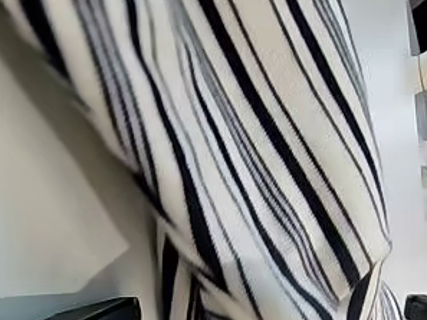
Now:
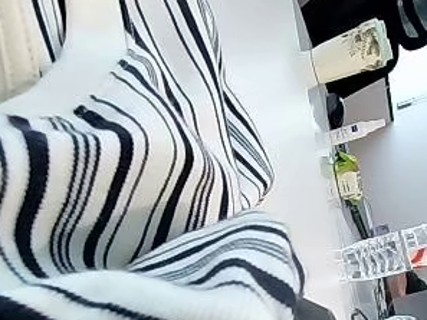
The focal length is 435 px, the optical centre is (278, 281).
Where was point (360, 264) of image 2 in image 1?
out of view
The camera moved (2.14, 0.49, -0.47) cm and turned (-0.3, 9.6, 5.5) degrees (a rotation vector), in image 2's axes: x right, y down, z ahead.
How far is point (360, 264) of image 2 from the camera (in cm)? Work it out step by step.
Match in image 1: out of view, so can't triangulate
Depth by eye ≈ 75.8 cm
